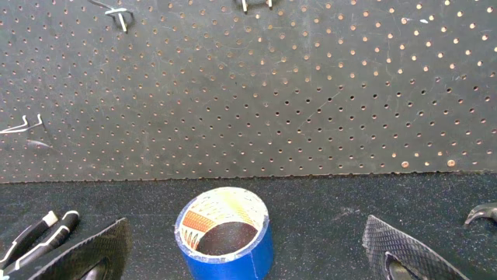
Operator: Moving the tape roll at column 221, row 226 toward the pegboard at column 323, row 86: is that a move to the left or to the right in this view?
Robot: right
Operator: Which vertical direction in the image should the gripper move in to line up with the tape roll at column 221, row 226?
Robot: down
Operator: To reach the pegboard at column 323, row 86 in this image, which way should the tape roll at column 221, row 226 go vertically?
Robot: up
